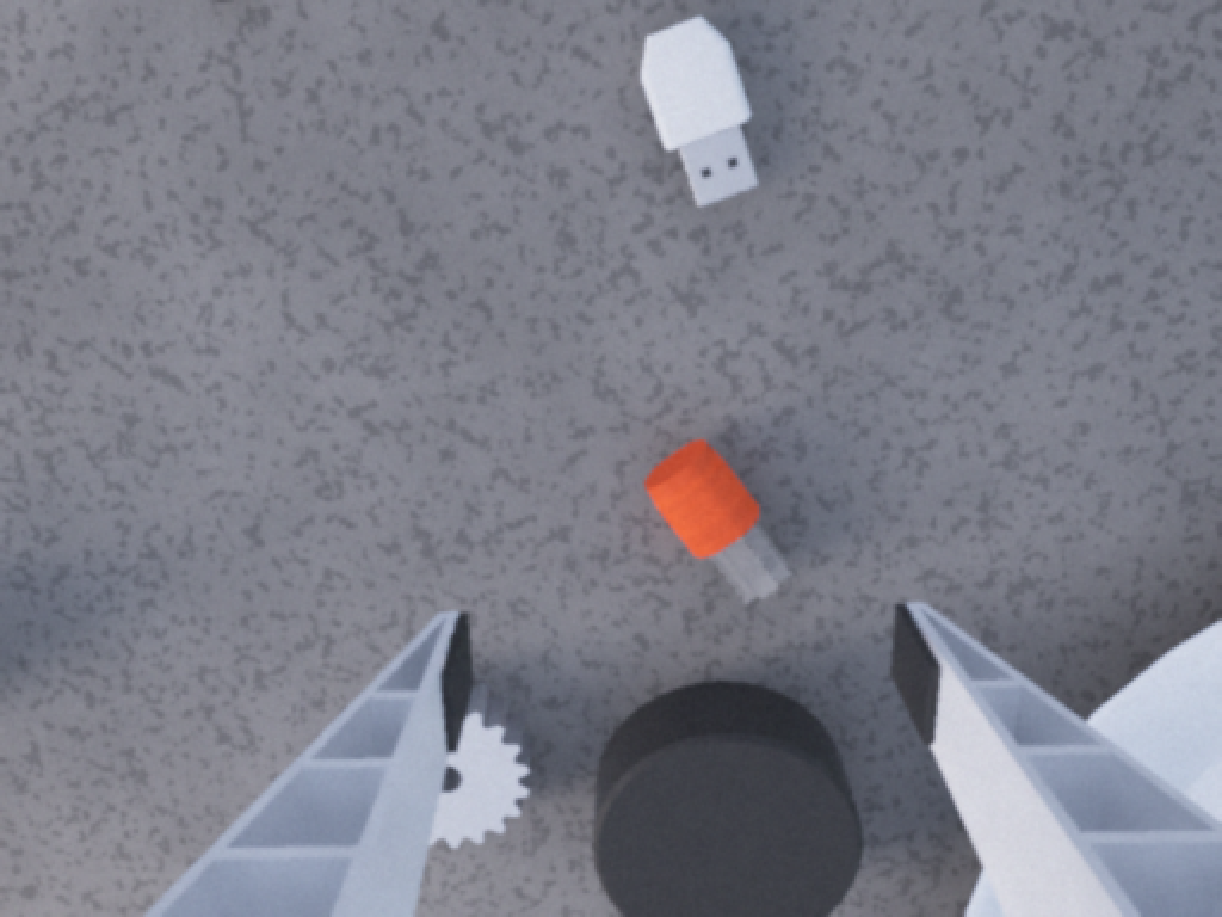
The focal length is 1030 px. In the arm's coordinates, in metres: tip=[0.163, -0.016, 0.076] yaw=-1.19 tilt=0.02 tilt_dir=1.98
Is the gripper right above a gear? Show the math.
Gear: pixel (485, 772)
Going straight down, the gripper lands at: (671, 530)
Error right in the picture ≈ -0.043 m
Error up in the picture ≈ -0.053 m
Picture right, in the arm's axes = (cos(yaw), sin(yaw)) = (cos(-1.19), sin(-1.19)) = (0.372, -0.928)
Picture up, in the arm's axes = (-sin(yaw), cos(yaw)) = (0.928, 0.372)
Move = error right * picture right + error up * picture up = -0.043 * (0.372, -0.928) + (-0.053) * (0.928, 0.372) = (-0.065, 0.020) m
New position = tip + move = (0.163, -0.016) + (-0.065, 0.020) = (0.098, 0.004) m
Distance to move = sqrt((-0.065)^2 + 0.020^2) = 0.068 m
Lined up (within 0.02 m)? 0.068 >= 0.02, so no
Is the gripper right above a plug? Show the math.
Plug: pixel (717, 519)
Going straight down, the gripper lands at: (671, 530)
Error right in the picture ≈ 0.009 m
Error up in the picture ≈ 0.008 m
Picture right, in the arm's axes = (cos(yaw), sin(yaw)) = (cos(-1.19), sin(-1.19)) = (0.372, -0.928)
Picture up, in the arm's axes = (-sin(yaw), cos(yaw)) = (0.928, 0.372)
Move = error right * picture right + error up * picture up = 0.009 * (0.372, -0.928) + 0.008 * (0.928, 0.372) = (0.011, -0.005) m
New position = tip + move = (0.163, -0.016) + (0.011, -0.005) = (0.174, -0.021) m
Distance to move = sqrt(0.011^2 + (-0.005)^2) = 0.012 m
Lined up (within 0.02 m)? 0.012 < 0.02, so yes
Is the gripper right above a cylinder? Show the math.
Cylinder: pixel (724, 808)
Going straight down, the gripper lands at: (671, 530)
Error right in the picture ≈ 0.010 m
Error up in the picture ≈ -0.056 m
Picture right, in the arm's axes = (cos(yaw), sin(yaw)) = (cos(-1.19), sin(-1.19)) = (0.372, -0.928)
Picture up, in the arm's axes = (-sin(yaw), cos(yaw)) = (0.928, 0.372)
Move = error right * picture right + error up * picture up = 0.010 * (0.372, -0.928) + (-0.056) * (0.928, 0.372) = (-0.048, -0.030) m
New position = tip + move = (0.163, -0.016) + (-0.048, -0.030) = (0.115, -0.046) m
Distance to move = sqrt((-0.048)^2 + (-0.030)^2) = 0.057 m
Lined up (within 0.02 m)? 0.057 >= 0.02, so no
